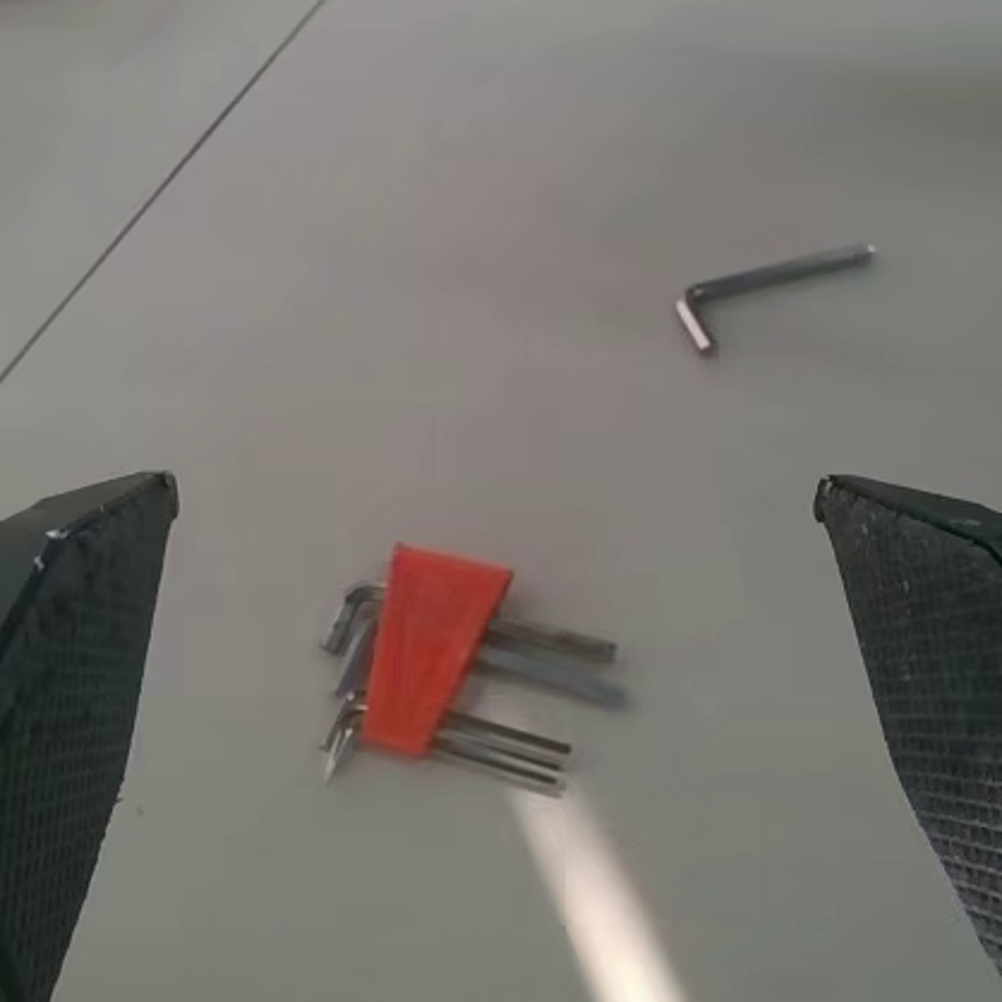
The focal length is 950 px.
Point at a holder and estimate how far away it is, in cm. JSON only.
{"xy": [439, 653], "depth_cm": 21.6}
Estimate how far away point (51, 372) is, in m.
0.290
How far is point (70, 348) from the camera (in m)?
0.296
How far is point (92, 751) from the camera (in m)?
0.076
